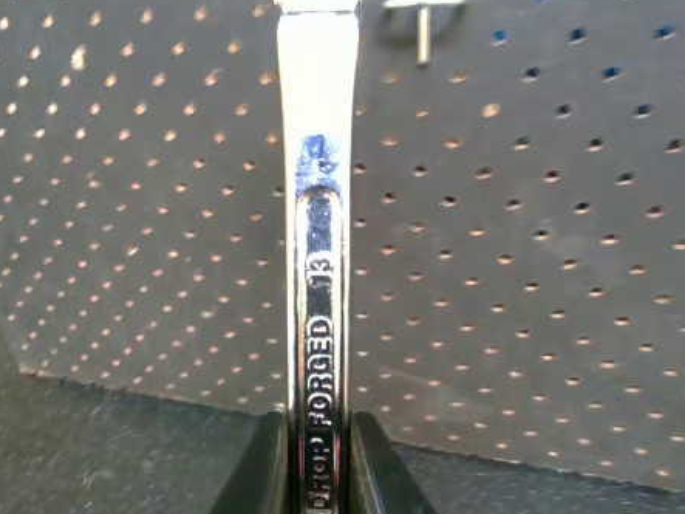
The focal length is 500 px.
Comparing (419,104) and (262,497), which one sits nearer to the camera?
(262,497)

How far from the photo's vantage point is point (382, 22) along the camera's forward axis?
0.191 meters

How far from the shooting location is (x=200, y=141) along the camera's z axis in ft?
0.761

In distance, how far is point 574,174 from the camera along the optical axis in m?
0.203

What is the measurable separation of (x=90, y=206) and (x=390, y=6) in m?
0.186

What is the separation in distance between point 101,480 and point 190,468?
5.7 cm

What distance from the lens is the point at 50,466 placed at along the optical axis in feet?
1.004

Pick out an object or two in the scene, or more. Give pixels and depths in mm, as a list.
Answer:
- peg hook [424, 11]: 186 mm

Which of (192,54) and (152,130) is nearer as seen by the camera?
(192,54)

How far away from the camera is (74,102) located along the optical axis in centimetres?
23.6

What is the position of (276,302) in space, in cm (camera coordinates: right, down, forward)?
(-3.6, 2.5, 26.9)

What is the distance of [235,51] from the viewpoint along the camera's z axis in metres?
0.208

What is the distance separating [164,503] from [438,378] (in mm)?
175

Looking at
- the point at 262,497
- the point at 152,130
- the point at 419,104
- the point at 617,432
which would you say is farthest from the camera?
the point at 617,432

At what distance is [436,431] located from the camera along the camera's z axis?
289mm

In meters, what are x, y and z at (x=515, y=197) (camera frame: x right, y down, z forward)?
(0.071, -0.025, 0.213)

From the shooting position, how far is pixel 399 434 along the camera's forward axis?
0.975ft
